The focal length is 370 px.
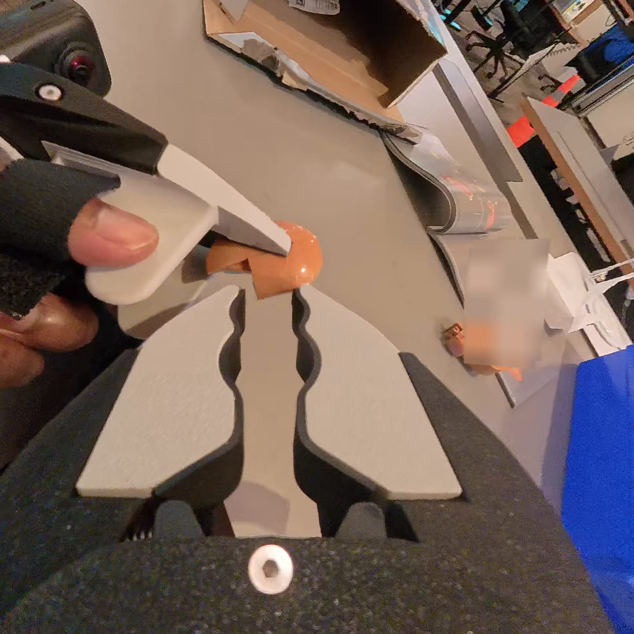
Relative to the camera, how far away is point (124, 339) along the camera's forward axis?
0.175m

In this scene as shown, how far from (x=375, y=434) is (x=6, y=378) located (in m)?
0.120

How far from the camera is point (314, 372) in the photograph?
9.0 cm

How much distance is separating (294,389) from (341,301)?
0.283ft

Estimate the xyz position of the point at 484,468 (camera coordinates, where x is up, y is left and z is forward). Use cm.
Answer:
(-2.8, -3.0, 7.3)

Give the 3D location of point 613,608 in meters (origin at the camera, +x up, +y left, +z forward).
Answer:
(-0.228, -0.227, 0.319)

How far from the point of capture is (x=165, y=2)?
0.287 meters

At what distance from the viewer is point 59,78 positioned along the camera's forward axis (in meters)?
0.107

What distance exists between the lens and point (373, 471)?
68mm

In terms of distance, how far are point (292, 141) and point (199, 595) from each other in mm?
337

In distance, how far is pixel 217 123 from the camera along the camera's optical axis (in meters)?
0.274

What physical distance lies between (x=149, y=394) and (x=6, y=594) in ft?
0.126

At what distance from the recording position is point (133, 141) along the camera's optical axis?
0.115 meters

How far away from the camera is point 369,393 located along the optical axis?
3.35 inches

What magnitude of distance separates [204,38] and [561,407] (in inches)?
20.17

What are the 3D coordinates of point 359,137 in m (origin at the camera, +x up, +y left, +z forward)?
(0.191, -0.042, 0.399)

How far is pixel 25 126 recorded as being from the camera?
10.7 cm
